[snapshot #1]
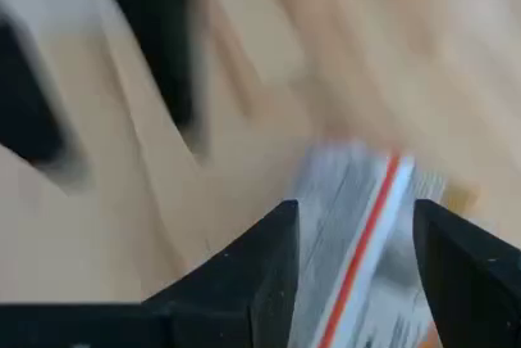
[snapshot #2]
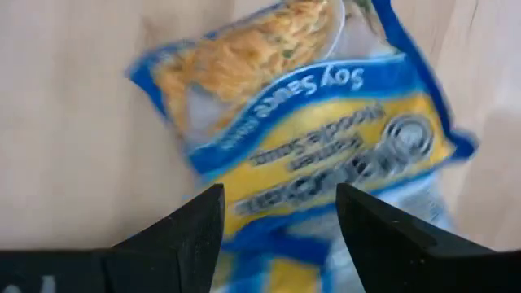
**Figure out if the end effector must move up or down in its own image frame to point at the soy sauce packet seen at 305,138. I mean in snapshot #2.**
up

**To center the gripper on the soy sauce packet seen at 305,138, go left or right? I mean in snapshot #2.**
right

